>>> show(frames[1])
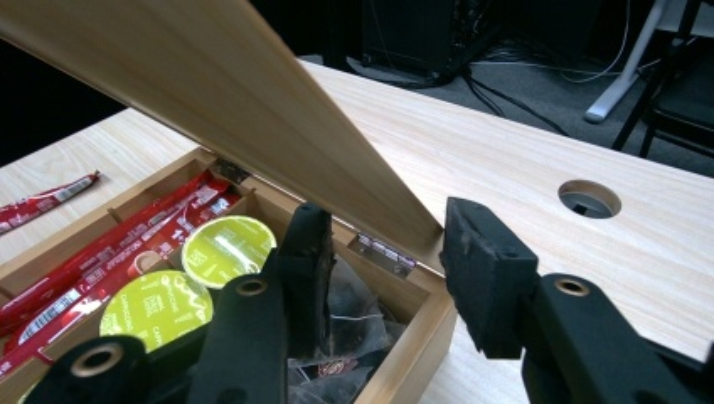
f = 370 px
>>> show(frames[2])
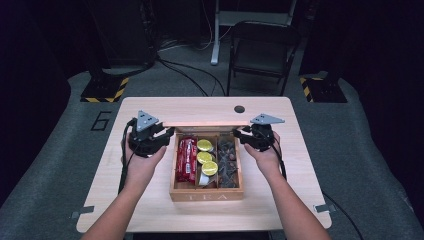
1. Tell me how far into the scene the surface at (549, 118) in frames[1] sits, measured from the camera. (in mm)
The depth is 1533 mm.
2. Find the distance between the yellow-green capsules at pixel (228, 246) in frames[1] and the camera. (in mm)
About 214 mm from the camera.
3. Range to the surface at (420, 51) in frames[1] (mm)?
1687 mm, roughly.
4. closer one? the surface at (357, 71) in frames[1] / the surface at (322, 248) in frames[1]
The nearer one is the surface at (322, 248) in frames[1].
